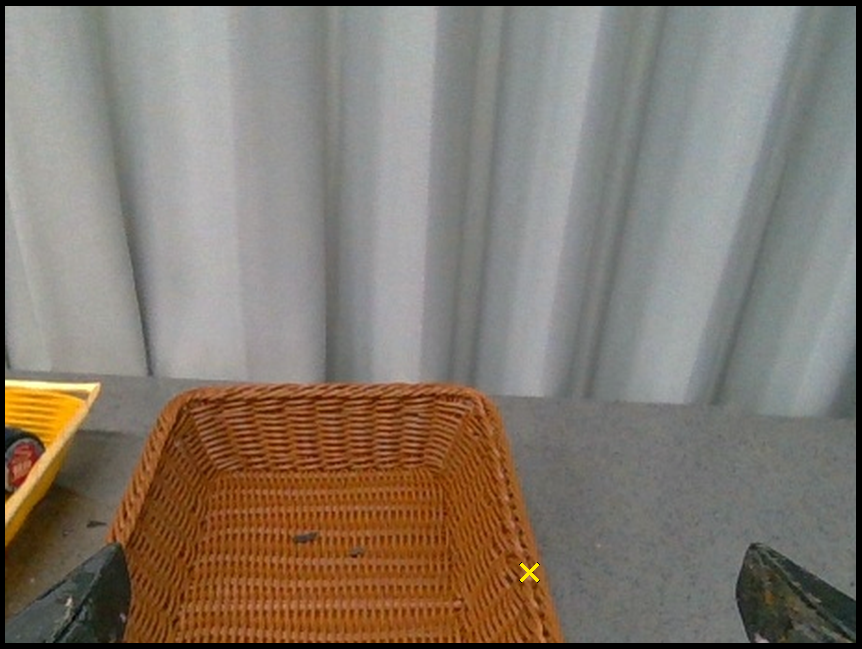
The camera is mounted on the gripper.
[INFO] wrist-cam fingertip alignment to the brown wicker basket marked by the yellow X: Right by 0.08 m, down by 0.21 m
